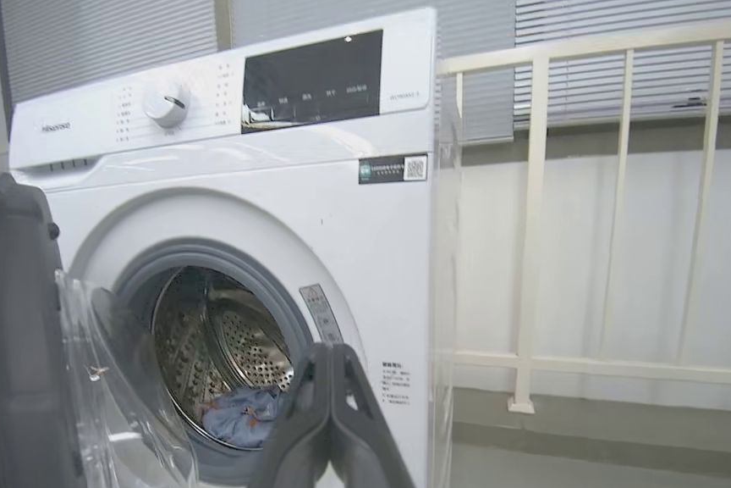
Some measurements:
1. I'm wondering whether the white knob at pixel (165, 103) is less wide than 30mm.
no
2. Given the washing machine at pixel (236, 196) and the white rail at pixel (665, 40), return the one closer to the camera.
the washing machine
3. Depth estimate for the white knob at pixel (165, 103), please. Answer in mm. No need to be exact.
431mm
